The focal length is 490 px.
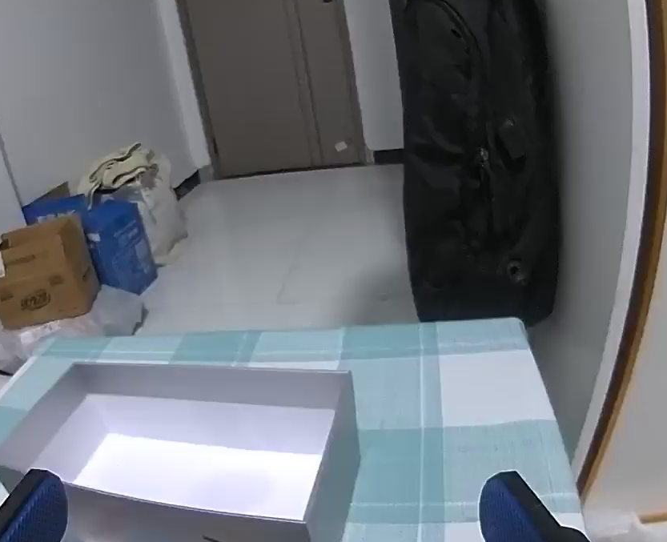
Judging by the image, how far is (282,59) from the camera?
2382 millimetres

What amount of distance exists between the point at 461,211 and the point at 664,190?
219 millimetres

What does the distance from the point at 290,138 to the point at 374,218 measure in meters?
0.967

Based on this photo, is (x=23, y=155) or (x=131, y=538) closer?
(x=131, y=538)

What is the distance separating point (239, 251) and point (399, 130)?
48.03 inches

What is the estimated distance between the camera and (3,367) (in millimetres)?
1030

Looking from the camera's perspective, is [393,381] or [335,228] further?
[335,228]

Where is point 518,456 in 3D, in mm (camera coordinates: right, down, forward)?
(108, 101, 252)

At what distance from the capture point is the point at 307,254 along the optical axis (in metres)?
1.610

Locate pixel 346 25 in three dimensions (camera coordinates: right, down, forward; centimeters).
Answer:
(9.2, -123.5, 226.4)

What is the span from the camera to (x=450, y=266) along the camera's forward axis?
0.528 metres

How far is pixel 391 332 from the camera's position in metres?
0.388

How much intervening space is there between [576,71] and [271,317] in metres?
1.016

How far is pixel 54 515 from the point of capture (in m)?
0.077

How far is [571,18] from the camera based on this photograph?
1.199ft

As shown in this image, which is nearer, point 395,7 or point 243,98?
point 395,7

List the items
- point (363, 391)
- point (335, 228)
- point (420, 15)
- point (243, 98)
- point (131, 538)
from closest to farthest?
point (131, 538) → point (363, 391) → point (420, 15) → point (335, 228) → point (243, 98)

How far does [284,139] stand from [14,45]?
154.7 cm

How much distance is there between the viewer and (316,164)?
8.604ft

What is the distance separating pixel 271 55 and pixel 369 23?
52.9 centimetres

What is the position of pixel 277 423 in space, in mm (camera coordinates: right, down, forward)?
(-31, 86, 268)

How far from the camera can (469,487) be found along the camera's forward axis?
239mm

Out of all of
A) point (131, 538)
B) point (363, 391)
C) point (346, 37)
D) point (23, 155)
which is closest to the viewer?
point (131, 538)
